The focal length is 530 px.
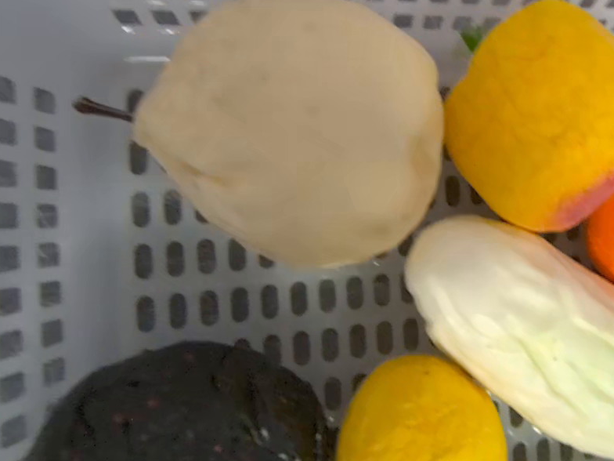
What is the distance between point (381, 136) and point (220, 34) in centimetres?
4.5

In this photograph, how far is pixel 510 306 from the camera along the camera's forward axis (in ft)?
0.47

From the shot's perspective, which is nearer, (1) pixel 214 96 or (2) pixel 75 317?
(1) pixel 214 96

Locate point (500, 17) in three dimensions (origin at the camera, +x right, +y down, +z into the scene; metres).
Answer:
(0.068, -0.070, 0.172)

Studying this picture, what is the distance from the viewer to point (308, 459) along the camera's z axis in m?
0.15

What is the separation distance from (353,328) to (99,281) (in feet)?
0.27

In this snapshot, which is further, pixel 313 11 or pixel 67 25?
pixel 67 25

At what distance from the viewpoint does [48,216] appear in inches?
7.68

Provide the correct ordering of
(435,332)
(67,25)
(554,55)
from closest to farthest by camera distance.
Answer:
(554,55) < (435,332) < (67,25)

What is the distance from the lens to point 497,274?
5.65 inches

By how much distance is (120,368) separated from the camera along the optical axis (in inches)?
6.31

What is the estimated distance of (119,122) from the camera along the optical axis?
19.6 centimetres

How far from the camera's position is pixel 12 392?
189 millimetres

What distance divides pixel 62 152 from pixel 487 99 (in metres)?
0.14

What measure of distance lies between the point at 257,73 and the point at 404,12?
66 mm

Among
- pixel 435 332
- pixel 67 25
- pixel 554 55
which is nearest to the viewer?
pixel 554 55

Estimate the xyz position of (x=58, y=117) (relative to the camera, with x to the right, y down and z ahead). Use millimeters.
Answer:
(-75, -34, 196)

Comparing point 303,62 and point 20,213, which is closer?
point 303,62

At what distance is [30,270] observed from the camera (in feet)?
0.63

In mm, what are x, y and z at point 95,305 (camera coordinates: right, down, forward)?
(-63, 22, 196)

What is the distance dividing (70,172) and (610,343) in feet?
0.58

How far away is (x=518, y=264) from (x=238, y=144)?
0.08 meters

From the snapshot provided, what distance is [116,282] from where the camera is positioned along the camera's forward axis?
19.6 centimetres
